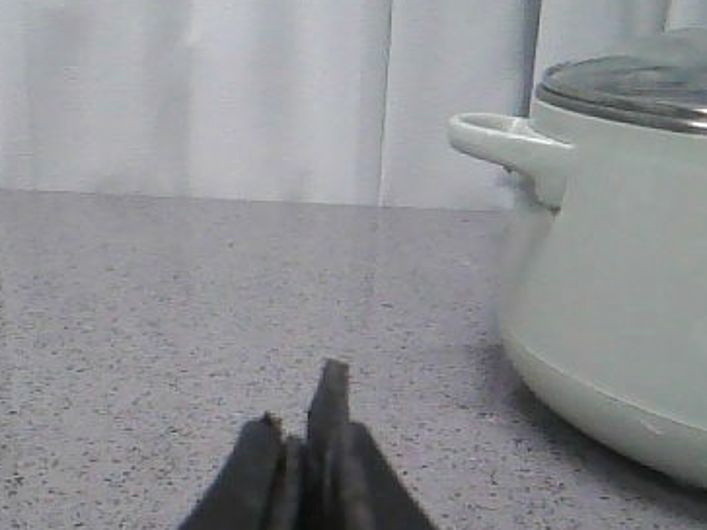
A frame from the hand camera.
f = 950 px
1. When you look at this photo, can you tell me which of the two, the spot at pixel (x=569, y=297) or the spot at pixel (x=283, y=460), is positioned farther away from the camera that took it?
the spot at pixel (x=569, y=297)
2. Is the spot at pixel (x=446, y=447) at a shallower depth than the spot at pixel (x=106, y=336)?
yes
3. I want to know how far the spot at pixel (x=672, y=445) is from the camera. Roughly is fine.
33 cm
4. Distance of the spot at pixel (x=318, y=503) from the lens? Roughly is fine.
12 cm
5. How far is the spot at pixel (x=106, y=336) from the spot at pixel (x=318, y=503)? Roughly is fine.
37 cm
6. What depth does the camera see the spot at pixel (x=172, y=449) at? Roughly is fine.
36 cm
